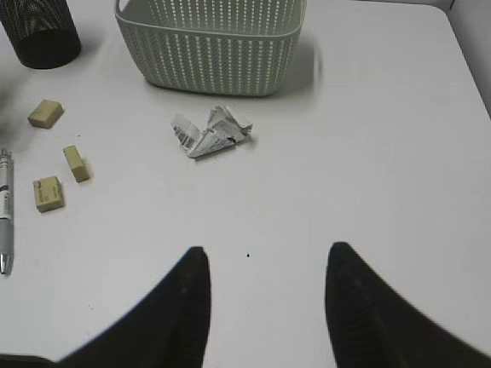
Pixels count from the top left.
fingertips → the basket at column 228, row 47 = 365 mm
